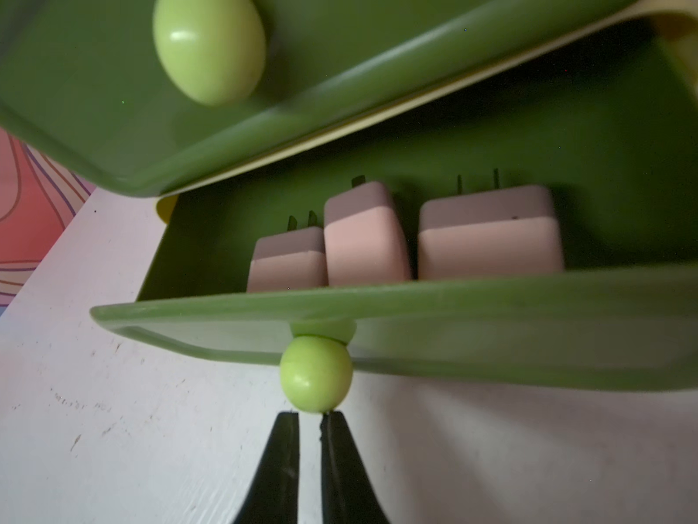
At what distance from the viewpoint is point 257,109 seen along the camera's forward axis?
0.264ft

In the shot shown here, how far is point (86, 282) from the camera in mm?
280

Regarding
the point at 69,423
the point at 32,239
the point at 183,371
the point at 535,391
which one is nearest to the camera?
the point at 535,391

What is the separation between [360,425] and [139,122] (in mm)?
132

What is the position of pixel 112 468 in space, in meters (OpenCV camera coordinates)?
(-0.145, 0.118, 0.164)

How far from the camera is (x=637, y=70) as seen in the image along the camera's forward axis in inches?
3.27

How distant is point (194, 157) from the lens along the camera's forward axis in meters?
0.095

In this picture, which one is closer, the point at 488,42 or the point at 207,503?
the point at 488,42

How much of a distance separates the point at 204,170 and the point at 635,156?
12.9 cm

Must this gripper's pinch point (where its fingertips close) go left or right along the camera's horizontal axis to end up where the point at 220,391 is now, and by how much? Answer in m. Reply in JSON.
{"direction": "left", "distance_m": 0.062}

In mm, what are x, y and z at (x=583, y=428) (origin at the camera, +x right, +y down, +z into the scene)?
(73, 49, 101)

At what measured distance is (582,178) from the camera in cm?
9.5

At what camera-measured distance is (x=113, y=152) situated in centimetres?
9.6

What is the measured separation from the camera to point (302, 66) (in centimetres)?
6.9

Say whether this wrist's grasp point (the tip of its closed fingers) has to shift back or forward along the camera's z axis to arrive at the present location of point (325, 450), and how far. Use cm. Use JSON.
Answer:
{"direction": "back", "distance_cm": 1.9}

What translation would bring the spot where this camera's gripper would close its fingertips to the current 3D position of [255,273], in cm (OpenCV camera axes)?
(-2.6, -4.7, 1.4)

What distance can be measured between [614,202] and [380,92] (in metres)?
0.073

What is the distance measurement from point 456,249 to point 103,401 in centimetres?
25.1

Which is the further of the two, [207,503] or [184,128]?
[207,503]

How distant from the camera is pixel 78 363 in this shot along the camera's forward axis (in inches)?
8.78

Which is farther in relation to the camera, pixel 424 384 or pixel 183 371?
pixel 183 371

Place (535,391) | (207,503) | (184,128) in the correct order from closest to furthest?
(184,128) < (535,391) < (207,503)

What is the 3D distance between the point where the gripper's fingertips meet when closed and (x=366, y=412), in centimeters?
3.6

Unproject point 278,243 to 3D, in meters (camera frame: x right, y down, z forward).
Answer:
(-0.028, -0.007, 0.111)

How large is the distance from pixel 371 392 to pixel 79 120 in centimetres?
14.1

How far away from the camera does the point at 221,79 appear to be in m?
0.058

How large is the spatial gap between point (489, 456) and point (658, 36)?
11.7 centimetres
